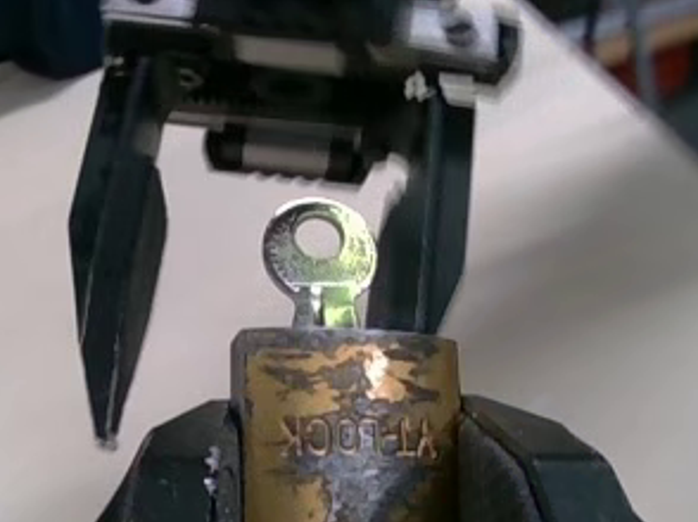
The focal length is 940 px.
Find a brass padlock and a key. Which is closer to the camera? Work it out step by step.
Brass padlock: at (347, 444), depth ≈ 9.9 cm
Key: at (316, 257), depth ≈ 12.0 cm
Compare the depths: 9.9 < 12.0
Closer to the camera: brass padlock
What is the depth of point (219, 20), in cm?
15.6
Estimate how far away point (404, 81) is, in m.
0.166
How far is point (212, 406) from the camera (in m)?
0.096
